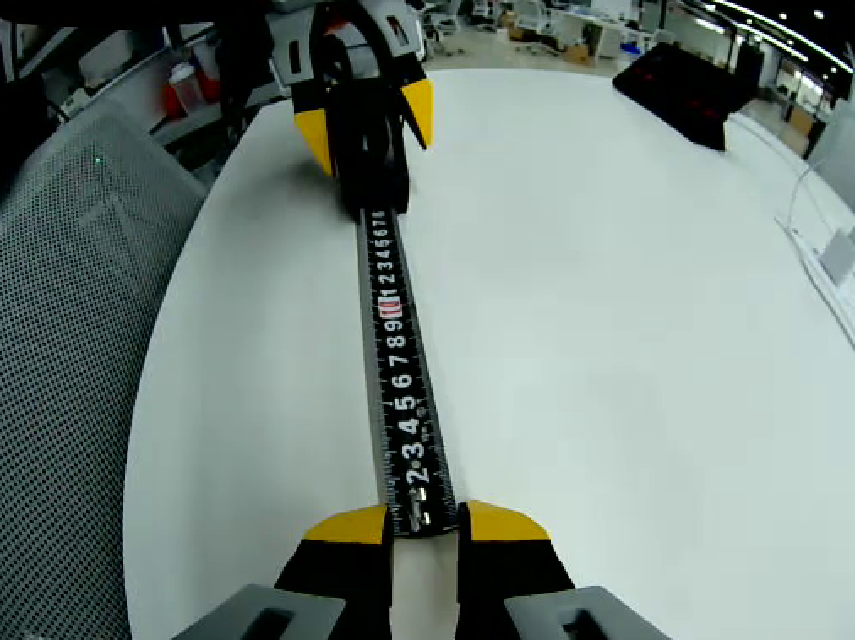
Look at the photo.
Can you estimate how wide the tape measure at (x=419, y=498) actually is? -> 2.7 cm
Let me know the depth of the tape measure at (x=419, y=498). -> 11.7 cm
